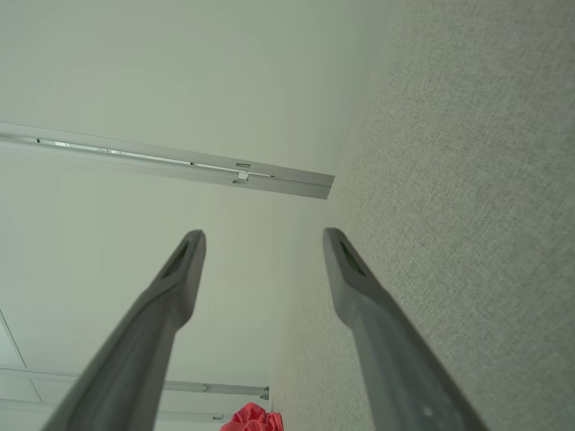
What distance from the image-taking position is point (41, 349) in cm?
101.5

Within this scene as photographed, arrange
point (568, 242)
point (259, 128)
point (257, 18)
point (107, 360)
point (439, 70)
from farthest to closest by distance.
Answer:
point (259, 128) > point (257, 18) > point (439, 70) > point (568, 242) > point (107, 360)

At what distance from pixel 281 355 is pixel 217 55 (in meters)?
0.617

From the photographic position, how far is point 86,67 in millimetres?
570

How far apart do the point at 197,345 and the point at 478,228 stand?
1137mm

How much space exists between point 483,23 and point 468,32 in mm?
12

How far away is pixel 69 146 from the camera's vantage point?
25.14 inches

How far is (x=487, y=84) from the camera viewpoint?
191 mm

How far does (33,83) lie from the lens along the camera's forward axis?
22.42 inches

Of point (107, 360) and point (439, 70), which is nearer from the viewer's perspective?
point (107, 360)

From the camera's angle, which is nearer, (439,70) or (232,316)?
(439,70)

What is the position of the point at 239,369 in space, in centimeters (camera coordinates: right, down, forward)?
(-19.9, 64.1, 120.2)

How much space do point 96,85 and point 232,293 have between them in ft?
2.301

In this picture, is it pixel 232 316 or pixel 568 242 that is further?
pixel 232 316

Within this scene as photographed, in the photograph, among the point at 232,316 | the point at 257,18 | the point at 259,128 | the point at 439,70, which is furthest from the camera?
the point at 232,316

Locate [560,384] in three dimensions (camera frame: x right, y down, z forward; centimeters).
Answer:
(11.8, 7.3, 13.4)

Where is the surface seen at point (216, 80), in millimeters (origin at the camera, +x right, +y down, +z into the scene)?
(-152, -292, 619)

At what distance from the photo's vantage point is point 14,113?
1.954 ft

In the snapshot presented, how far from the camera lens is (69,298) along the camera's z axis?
89.9 cm

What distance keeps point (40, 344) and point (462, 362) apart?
1386mm

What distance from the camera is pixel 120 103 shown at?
2.025ft

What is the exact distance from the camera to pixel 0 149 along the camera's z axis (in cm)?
60.6

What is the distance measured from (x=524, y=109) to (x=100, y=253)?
37.94 inches
